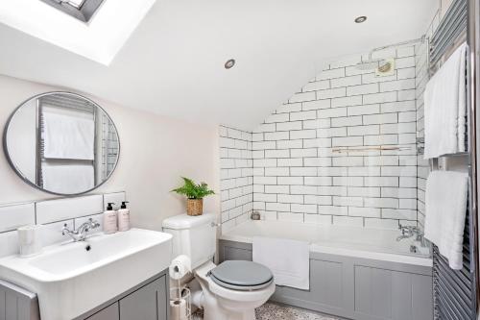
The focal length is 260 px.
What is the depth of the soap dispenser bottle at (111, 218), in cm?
171.4
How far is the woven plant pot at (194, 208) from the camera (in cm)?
229.7
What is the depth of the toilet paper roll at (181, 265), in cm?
192.7
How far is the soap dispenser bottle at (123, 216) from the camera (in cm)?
177.1
